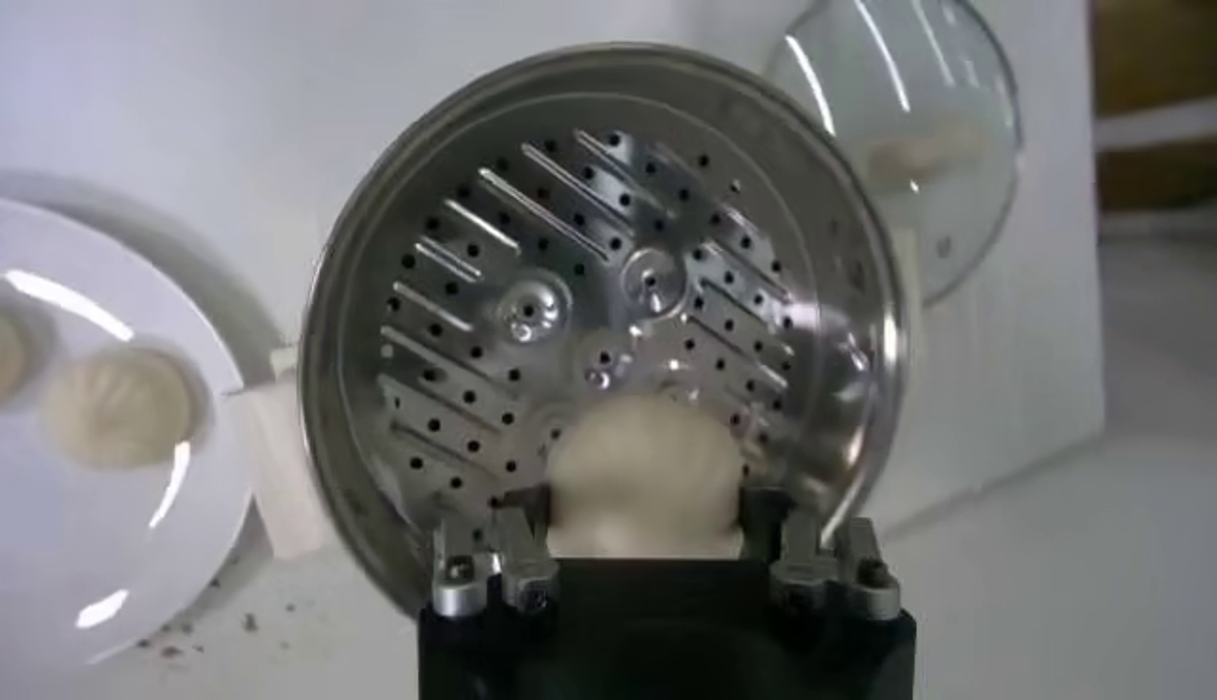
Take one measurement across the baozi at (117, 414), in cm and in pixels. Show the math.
True size ≈ 7.5 cm
Edges: (117, 349), (117, 466)
Size in the image = 466 - 349 = 117 px
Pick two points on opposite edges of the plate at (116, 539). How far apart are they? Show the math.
True size ≈ 27.4 cm
Edges: (126, 248), (126, 645)
Size in the image = 645 - 248 = 397 px
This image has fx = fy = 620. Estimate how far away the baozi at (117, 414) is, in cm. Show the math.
Depth = focal length * true size / size in the image = 620 * 7.5 / 117 = 39.7 cm
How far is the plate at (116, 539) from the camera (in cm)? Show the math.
Depth = focal length * true size / size in the image = 620 * 27.4 / 397 = 42.8 cm
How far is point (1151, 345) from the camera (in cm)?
87.9
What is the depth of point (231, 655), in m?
0.471
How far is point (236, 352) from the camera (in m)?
0.436
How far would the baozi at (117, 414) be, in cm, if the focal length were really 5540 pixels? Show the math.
Depth = focal length * true size / size in the image = 5540 * 7.5 / 117 = 355.1 cm
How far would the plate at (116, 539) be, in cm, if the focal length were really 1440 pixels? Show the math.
Depth = focal length * true size / size in the image = 1440 * 27.4 / 397 = 99.4 cm
